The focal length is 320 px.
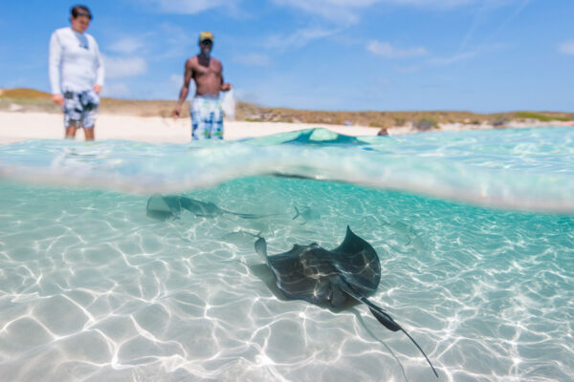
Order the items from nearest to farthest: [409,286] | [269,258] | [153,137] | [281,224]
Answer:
1. [269,258]
2. [409,286]
3. [281,224]
4. [153,137]

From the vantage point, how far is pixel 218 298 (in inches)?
176

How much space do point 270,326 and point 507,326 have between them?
3.28 meters

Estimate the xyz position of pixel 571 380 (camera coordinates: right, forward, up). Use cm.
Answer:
(301, 336, -201)

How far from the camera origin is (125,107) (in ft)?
87.5

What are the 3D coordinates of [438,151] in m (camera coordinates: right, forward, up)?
(4.76, 9.98, 1.25)

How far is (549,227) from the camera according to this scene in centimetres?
1037

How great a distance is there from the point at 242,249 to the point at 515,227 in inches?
346

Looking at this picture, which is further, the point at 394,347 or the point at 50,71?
the point at 50,71

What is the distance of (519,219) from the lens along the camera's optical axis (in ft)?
37.5

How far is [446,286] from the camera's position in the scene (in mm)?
5465

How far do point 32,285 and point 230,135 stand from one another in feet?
47.5

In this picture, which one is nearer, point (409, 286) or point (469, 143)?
point (409, 286)

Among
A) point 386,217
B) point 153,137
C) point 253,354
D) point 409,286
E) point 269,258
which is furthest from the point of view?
point 153,137

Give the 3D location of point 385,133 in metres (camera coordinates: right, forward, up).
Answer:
(4.40, 14.25, 2.60)

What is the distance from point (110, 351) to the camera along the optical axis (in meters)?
3.32

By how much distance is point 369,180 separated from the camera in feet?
31.7

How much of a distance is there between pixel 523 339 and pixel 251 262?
4079 mm

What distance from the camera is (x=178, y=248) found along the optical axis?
20.1 ft

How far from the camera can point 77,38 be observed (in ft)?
21.0

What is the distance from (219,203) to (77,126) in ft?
17.3

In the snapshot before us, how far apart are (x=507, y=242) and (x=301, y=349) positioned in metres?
6.98
